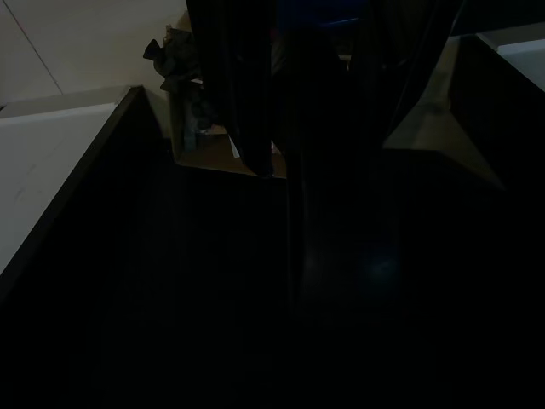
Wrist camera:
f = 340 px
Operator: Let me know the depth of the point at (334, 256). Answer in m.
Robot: About 0.063 meters.
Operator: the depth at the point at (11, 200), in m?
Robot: About 0.596 meters.
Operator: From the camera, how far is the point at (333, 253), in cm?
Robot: About 6.3 centimeters.
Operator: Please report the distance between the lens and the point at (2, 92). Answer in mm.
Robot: About 858 millimeters.
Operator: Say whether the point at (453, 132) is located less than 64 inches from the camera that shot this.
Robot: Yes.
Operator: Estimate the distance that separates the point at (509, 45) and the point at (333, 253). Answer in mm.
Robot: About 888 millimeters.
